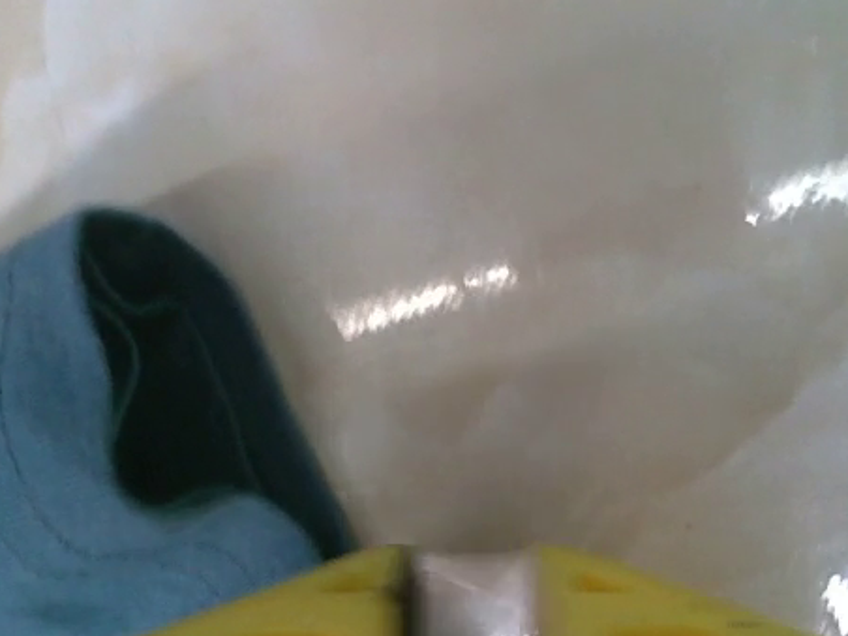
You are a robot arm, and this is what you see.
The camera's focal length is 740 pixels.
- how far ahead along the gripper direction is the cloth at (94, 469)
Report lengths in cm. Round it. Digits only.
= 1
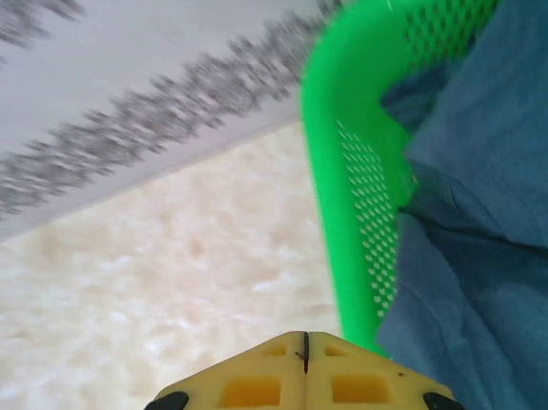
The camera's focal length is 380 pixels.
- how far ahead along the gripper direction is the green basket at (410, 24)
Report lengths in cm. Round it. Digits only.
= 17
